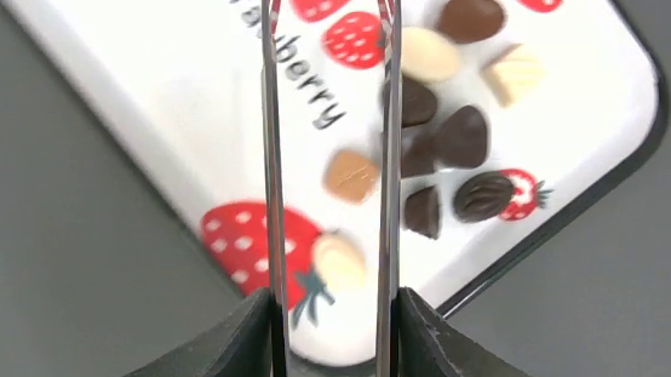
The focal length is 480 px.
> With 12 o'clock as straight ahead, which is closer to the direction of the chocolate seen at (463, 137) for a viewer at the camera looking where it looks: 9 o'clock or 3 o'clock?
(a) 3 o'clock (b) 9 o'clock
a
> From the camera's view, which way, right or left, would the chocolate seen at (463, 137) need to slide to meet the gripper?
(a) left (b) right
a
